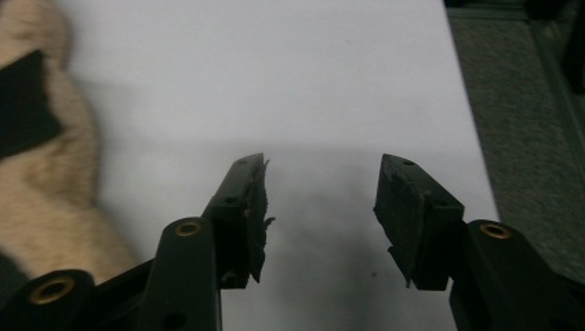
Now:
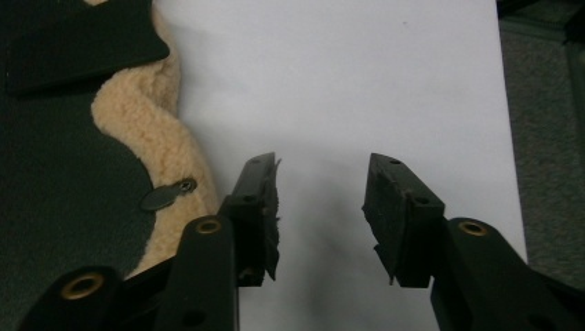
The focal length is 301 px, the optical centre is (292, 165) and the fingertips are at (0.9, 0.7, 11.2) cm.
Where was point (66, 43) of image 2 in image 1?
out of view
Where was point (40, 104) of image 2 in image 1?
out of view
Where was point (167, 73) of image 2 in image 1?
[68, 150]
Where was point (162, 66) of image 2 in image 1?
[60, 144]
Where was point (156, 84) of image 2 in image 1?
[53, 168]
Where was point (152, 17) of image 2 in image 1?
[45, 86]
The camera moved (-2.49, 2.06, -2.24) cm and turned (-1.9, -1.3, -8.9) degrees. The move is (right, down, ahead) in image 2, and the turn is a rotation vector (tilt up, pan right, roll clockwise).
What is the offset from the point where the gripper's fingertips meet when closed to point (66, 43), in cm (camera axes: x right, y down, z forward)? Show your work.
In image 1: out of view, so can't triangulate
Estimated depth ≈ 14.0 cm
Right of the camera = (x - centre x) * depth / focal length = (66 - 292) * 14.0 / 301 = -10.5 cm
Down from the camera = (y - centre y) * depth / focal length = (43 - 165) * 14.0 / 301 = -5.7 cm
Offset = (right, down, depth) - fingertips = (-10.5, -5.7, 14.0) - (0.9, 0.7, 11.2) = (-11.4, -6.4, 2.8) cm
Between the fingers? no
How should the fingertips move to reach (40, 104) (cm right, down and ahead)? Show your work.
In image 1: out of view, so can't triangulate
Estimated depth ≈ 13.4 cm
Right of the camera = (x - centre x) * depth / focal length = (40 - 292) * 13.4 / 301 = -11.2 cm
Down from the camera = (y - centre y) * depth / focal length = (104 - 165) * 13.4 / 301 = -2.7 cm
Offset = (right, down, depth) - fingertips = (-11.2, -2.7, 13.4) - (0.9, 0.7, 11.2) = (-12.1, -3.4, 2.2) cm
Between the fingers? no
